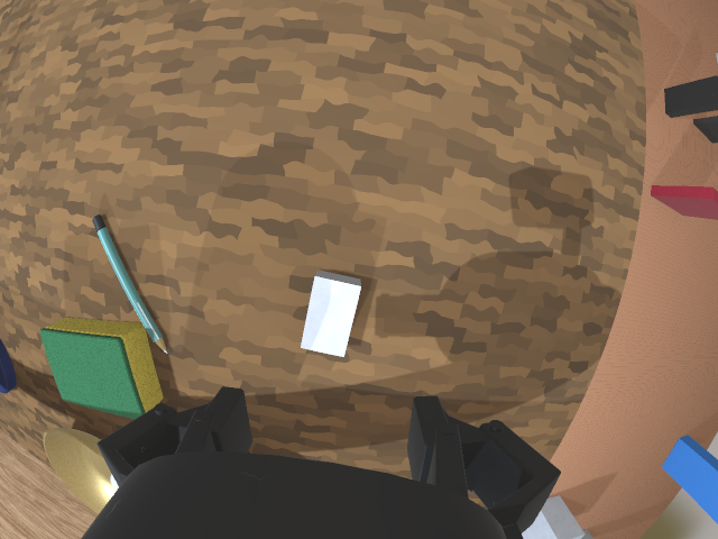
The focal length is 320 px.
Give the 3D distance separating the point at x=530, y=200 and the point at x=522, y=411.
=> 18.6 centimeters
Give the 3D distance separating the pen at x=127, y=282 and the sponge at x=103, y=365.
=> 7.0 centimeters
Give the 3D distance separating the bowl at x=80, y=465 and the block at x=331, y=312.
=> 41.0 centimeters
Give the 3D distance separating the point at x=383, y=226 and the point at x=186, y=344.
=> 17.6 centimeters
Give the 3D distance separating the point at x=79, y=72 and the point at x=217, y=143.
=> 18.6 centimeters
